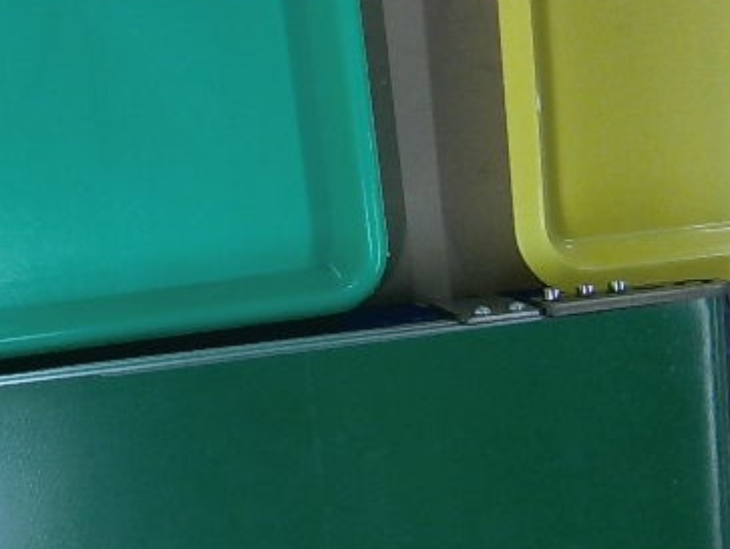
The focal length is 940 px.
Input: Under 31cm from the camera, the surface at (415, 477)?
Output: no
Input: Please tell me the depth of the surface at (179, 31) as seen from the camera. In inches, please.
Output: I'd say 17.3in.
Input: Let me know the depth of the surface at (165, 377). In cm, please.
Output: Approximately 38.8cm.
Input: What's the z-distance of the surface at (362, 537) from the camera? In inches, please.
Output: Roughly 16.0in from the viewpoint.
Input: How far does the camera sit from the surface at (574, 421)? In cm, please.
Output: Maybe 41.3cm.
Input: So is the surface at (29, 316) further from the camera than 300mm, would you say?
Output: yes
